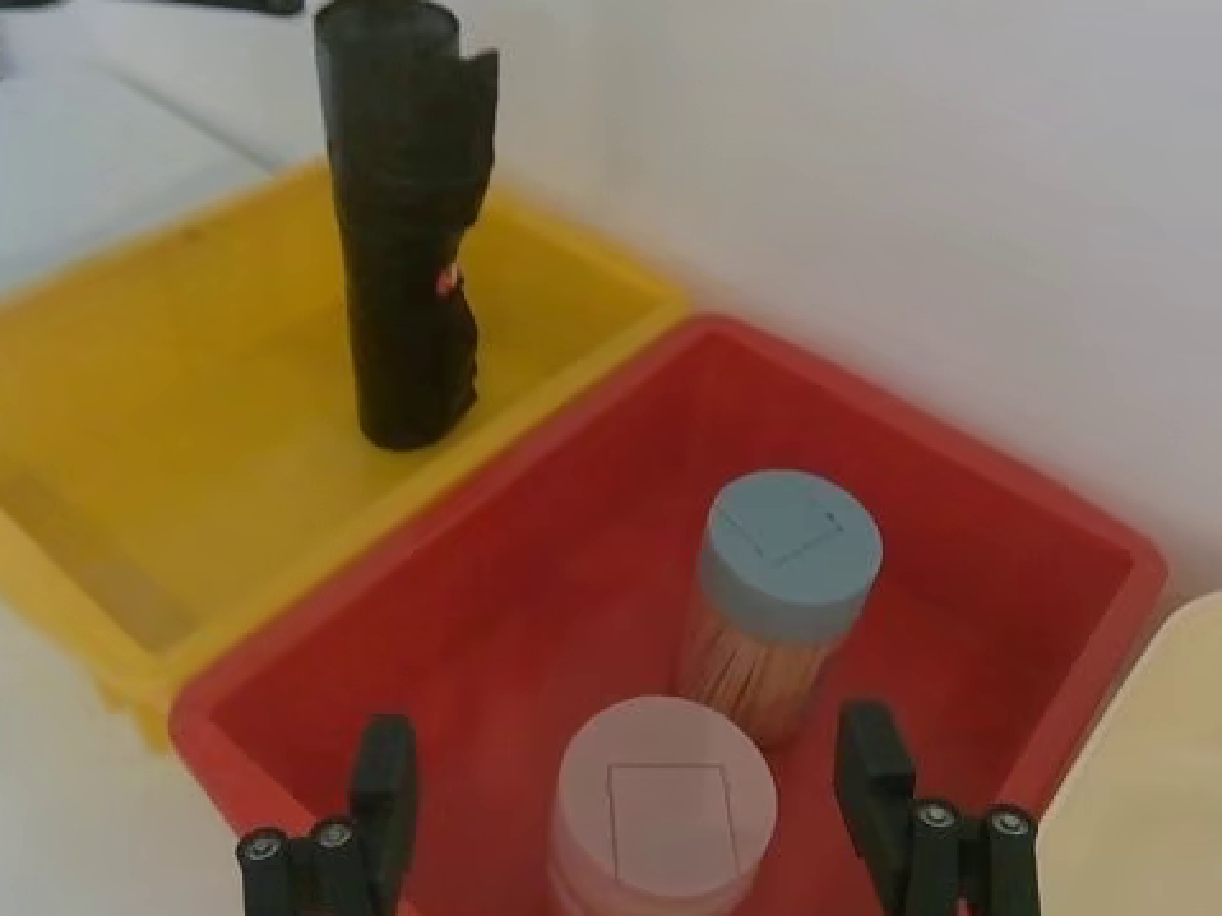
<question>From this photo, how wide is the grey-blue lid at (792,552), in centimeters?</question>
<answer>Measured across, the grey-blue lid at (792,552) comes to 4.9 centimeters.</answer>
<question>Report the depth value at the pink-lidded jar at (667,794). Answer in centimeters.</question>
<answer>In camera coordinates, the pink-lidded jar at (667,794) has a depth of 23.2 centimeters.</answer>
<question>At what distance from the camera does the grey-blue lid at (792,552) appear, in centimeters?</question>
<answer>The grey-blue lid at (792,552) sits 28.5 centimeters from the camera.</answer>
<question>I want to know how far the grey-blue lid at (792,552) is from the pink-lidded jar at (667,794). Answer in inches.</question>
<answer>The 3D distance between the grey-blue lid at (792,552) and the pink-lidded jar at (667,794) comes to 3.4 inches.</answer>
